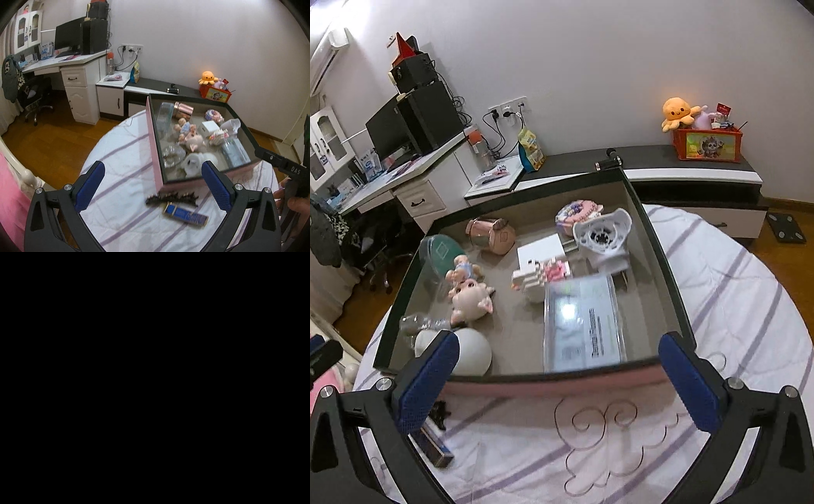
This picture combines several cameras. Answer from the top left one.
camera-to-point 137,129 distance (metres) = 0.284
closer: the tablecloth at 120,174 or the pink pig doll at 191,140 = tablecloth
farther from viewpoint the monitor at 67,42 vs the blue bar at 185,214 = monitor
